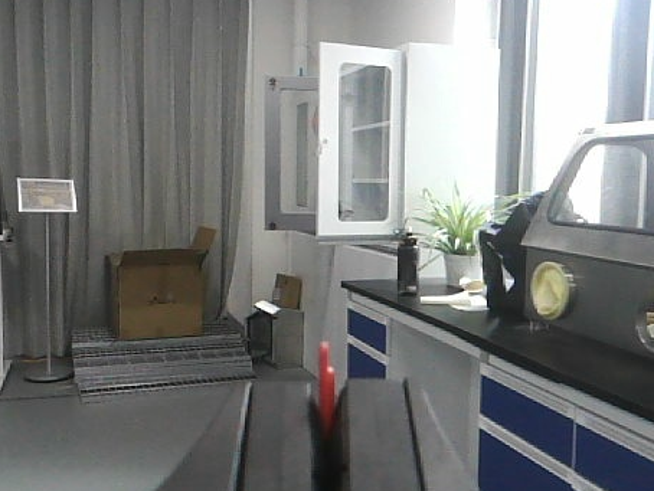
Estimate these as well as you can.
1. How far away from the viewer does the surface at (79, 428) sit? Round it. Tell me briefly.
Maybe 3.2 meters.
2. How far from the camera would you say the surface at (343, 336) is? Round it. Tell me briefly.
Depth: 3.7 meters.
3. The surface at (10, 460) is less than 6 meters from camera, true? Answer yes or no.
Yes.
